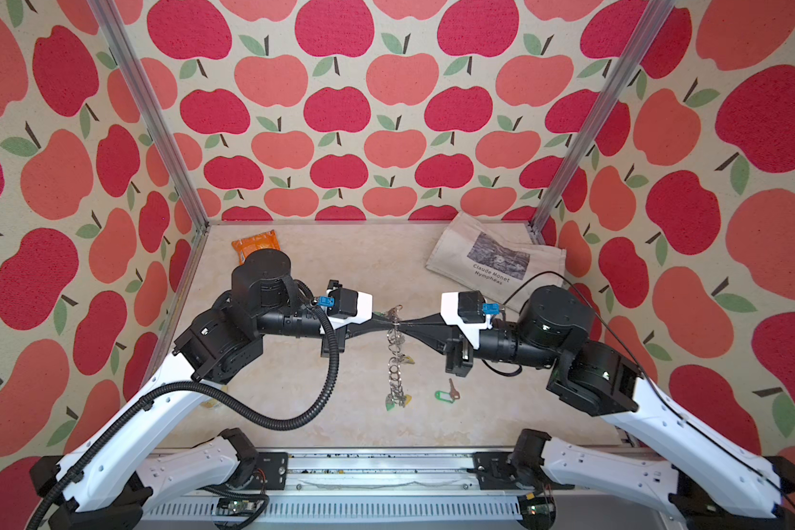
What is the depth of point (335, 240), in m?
1.197
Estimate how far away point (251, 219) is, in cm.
128.3
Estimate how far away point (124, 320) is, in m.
0.865
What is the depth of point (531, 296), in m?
0.418
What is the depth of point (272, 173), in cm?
113.8
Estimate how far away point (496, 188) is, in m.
1.169
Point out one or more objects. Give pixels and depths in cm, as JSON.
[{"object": "green tag with silver key", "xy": [450, 397], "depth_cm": 84.9}]
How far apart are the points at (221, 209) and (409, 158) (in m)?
0.674
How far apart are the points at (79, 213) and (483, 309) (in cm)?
78.3
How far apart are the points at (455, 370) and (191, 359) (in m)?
0.343
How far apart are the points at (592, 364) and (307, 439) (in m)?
0.610
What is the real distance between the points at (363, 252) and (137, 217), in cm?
65.3
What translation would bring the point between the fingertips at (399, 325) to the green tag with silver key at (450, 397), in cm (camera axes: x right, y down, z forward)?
17.0, 24.0, 33.5
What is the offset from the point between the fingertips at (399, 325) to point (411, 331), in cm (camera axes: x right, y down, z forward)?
1.7, 0.8, -0.2
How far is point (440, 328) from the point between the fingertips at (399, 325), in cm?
6.5
